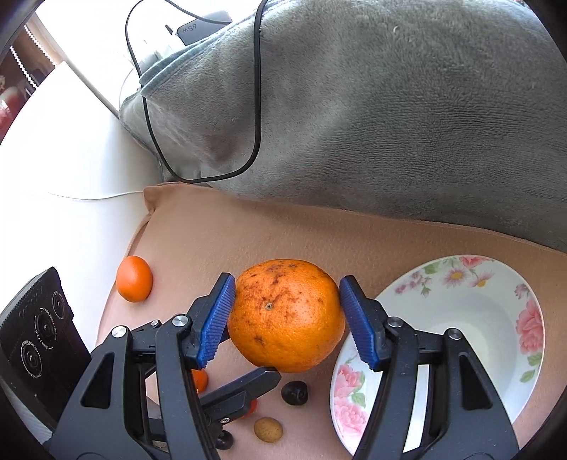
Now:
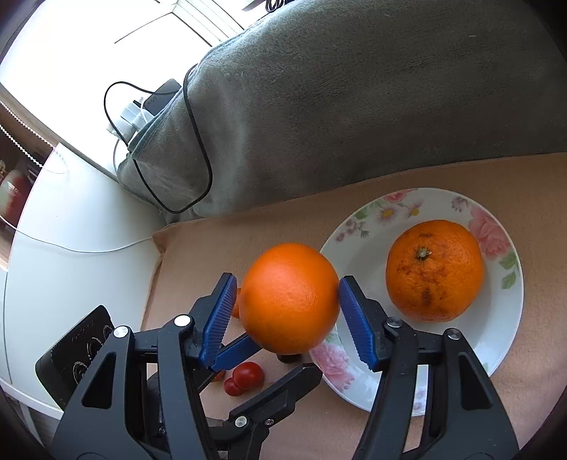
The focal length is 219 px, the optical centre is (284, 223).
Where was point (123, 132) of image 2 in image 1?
[140, 59]
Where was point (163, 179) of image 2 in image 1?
[175, 131]
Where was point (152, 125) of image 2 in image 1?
[184, 55]
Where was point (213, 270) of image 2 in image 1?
[211, 259]
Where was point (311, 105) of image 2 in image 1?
[462, 129]
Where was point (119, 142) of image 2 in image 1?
[133, 71]
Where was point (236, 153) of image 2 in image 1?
[307, 135]
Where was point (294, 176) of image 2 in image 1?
[371, 192]
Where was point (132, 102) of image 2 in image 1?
[163, 25]
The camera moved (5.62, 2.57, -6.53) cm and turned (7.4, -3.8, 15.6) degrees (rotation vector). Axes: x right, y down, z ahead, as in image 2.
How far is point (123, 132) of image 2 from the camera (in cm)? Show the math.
In image 1: (140, 59)
Lens distortion: too large to triangulate
Estimated depth ≈ 23.7 cm
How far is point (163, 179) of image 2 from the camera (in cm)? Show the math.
In image 1: (175, 131)
Lens distortion: too large to triangulate
Estimated depth ≈ 28.1 cm
